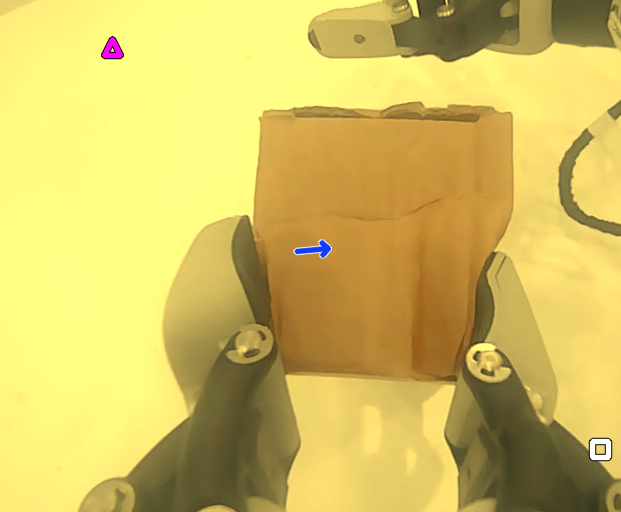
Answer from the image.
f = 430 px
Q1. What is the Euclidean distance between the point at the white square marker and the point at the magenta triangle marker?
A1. 46.1 cm.

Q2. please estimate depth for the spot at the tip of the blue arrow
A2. 12.0 cm.

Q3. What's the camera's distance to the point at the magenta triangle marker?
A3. 38.2 cm.

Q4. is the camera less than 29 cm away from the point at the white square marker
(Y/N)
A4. Y.

